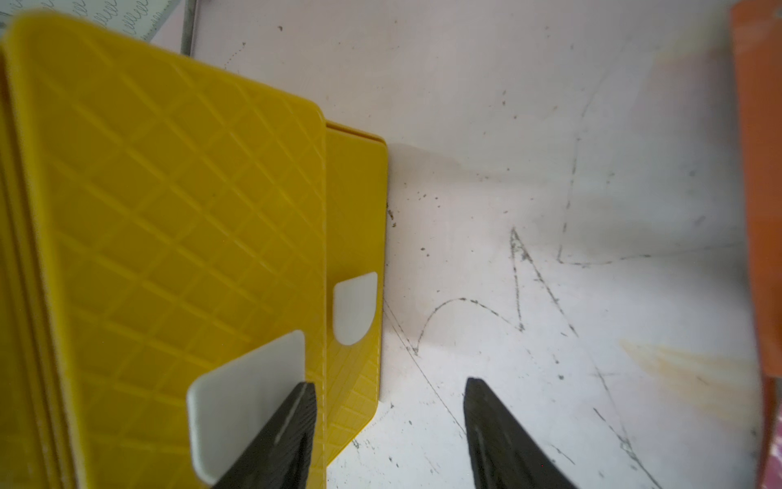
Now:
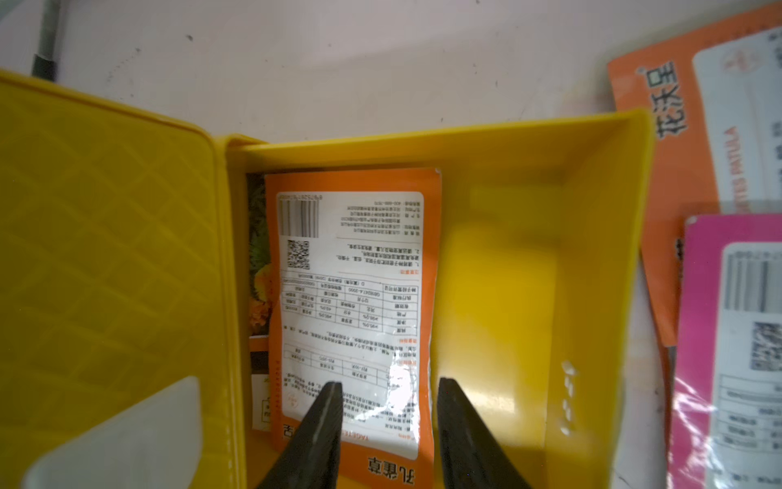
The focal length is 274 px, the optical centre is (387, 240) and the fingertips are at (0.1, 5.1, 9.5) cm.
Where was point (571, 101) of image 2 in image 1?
[670, 62]
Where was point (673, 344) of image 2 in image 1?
[778, 374]
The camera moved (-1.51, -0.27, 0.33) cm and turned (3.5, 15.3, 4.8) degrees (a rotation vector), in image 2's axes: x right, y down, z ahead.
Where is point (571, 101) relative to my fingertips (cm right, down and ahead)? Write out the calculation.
Same point in image 1: (670, 62)
Lens distortion: small
With the camera's turn undone = (670, 62) rotated by (-3.5, -15.3, -4.8) degrees = (532, 99)
Disparity in x = 532 − 571 = -39 px
Pixels from centre = 532 − 387 = 145 px
Depth = (focal length × move right − pixels from centre × move ahead) ÷ disparity = (274 × (-1.51) − 145 × 0.33) ÷ (-39) = (-413.74 − 47.85) ÷ (-39) = -461.59 ÷ (-39) = 11.8 cm
Right of the camera ≈ 8.0 cm
Down from the camera ≈ -5.6 cm
From the fingertips = (right, down, depth) − fingertips = (8.0, -5.6, 11.8) − (0.1, 5.1, 9.5) = (7.9, -10.7, 2.3) cm
Between the fingers? no
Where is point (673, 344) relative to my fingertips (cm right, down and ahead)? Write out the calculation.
Same point in image 1: (778, 374)
Lens distortion: small
With the camera's turn undone = (778, 374) rotated by (-3.5, -15.3, -4.8) degrees = (627, 334)
Disparity in x = 627 − 673 = -46 px
Pixels from centre = 627 − 387 = 240 px
Depth = (focal length × move right − pixels from centre × move ahead) ÷ disparity = (274 × (-1.51) − 240 × 0.33) ÷ (-46) = (-413.74 − 79.2) ÷ (-46) = -492.94 ÷ (-46) = 10.7 cm
Right of the camera ≈ 11.2 cm
Down from the camera ≈ 3.8 cm
From the fingertips = (right, down, depth) − fingertips = (11.2, 3.8, 10.7) − (0.1, 5.1, 9.5) = (11.1, -1.3, 1.2) cm
Between the fingers? no
